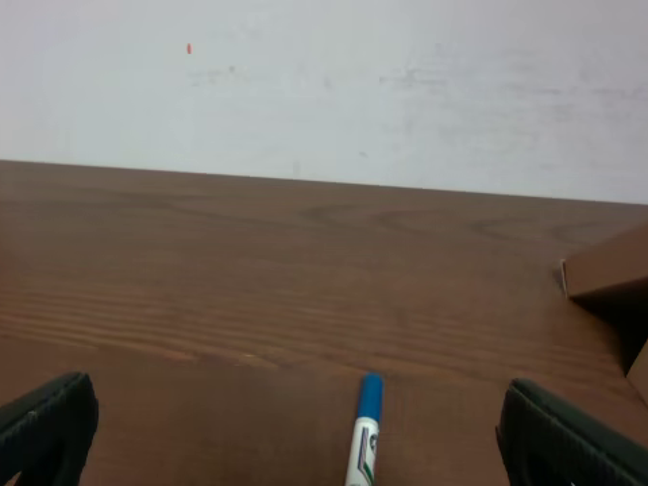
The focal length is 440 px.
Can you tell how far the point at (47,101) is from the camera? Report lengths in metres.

Approximately 0.598 meters

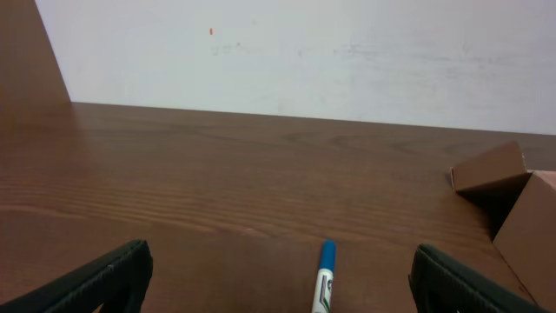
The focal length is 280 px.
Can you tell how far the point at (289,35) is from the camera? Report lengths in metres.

Approximately 0.544 meters

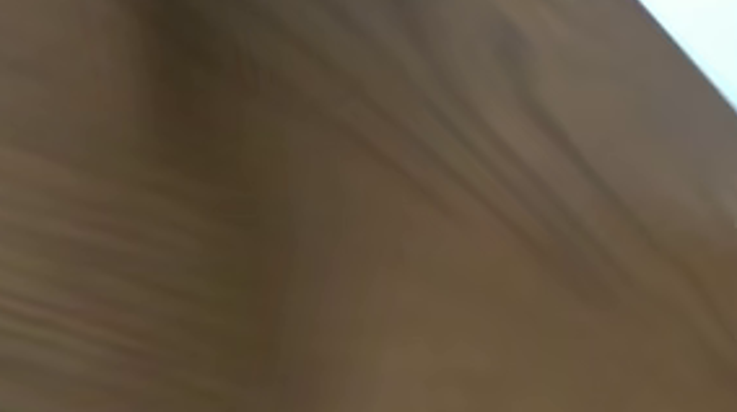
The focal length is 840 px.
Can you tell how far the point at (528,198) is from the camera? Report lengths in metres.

Approximately 0.424 meters

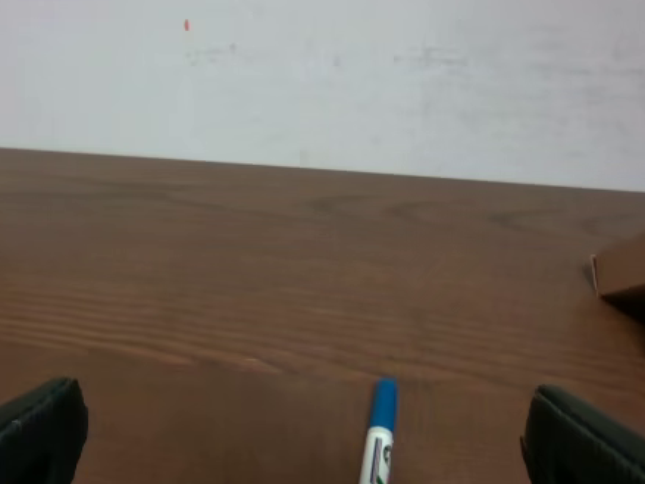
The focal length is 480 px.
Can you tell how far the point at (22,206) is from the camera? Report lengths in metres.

Approximately 0.507 meters

